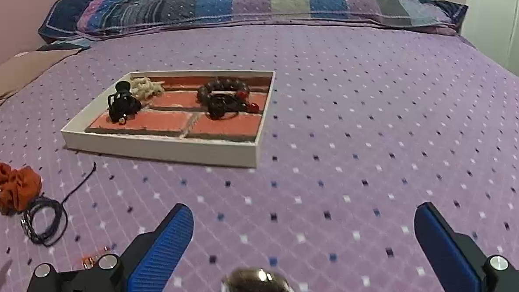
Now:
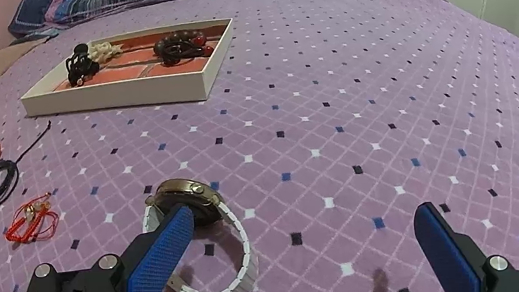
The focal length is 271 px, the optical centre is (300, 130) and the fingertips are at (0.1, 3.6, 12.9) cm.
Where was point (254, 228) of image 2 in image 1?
out of view
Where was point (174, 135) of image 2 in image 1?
[231, 206]
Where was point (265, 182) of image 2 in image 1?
[316, 262]
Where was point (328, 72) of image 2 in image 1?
[366, 143]
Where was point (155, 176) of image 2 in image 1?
[218, 247]
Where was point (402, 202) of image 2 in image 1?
[421, 282]
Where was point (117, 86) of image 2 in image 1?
[169, 144]
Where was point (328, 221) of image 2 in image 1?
out of view
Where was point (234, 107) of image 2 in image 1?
[283, 180]
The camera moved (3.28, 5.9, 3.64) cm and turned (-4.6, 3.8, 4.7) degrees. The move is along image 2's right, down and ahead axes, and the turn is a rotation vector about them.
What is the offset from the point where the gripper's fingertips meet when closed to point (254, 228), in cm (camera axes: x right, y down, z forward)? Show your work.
In image 1: out of view, so can't triangulate
Depth by eye ≈ 15.9 cm
Right of the camera ≈ -2.9 cm
Down from the camera ≈ 6.1 cm
Offset = (right, down, depth) − fingertips = (-2.9, 6.1, 15.9) − (0.1, 3.6, 12.9) = (-3.0, 2.5, 3.0) cm
Would the fingertips close on that exact spot? no
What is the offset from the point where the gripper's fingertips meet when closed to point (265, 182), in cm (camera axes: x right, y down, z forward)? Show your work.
In image 1: (316, 262)
Lens distortion: too large to triangulate
Depth by eye ≈ 19.0 cm
Right of the camera = (x − centre x) × depth / focal length = (265 − 300) × 19.0 / 271 = -2.5 cm
Down from the camera = (y − centre y) × depth / focal length = (182 − 130) × 19.0 / 271 = 3.6 cm
Offset = (right, down, depth) − fingertips = (-2.5, 3.6, 19.0) − (0.1, 3.6, 12.9) = (-2.6, 0.0, 6.1) cm
Would the fingertips close on that exact spot? no
